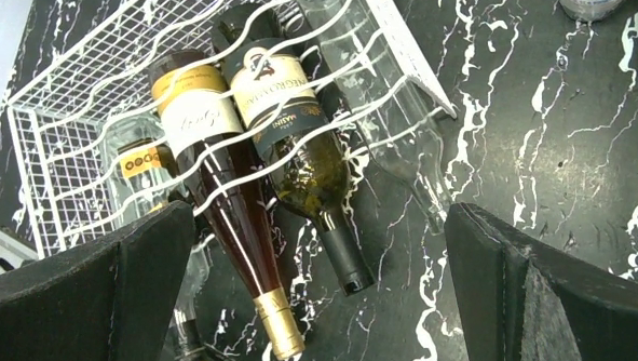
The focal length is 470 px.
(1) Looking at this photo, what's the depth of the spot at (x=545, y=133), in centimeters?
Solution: Around 38.7 cm
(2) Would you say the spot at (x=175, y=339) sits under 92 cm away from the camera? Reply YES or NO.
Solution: YES
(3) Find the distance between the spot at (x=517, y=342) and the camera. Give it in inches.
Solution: Around 3.7 in
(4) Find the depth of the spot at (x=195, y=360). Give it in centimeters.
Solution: Around 46.7 cm
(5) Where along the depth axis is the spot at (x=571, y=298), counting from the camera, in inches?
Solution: Around 2.9 in
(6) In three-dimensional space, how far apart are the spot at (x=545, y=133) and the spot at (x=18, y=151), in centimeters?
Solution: Around 48.9 cm
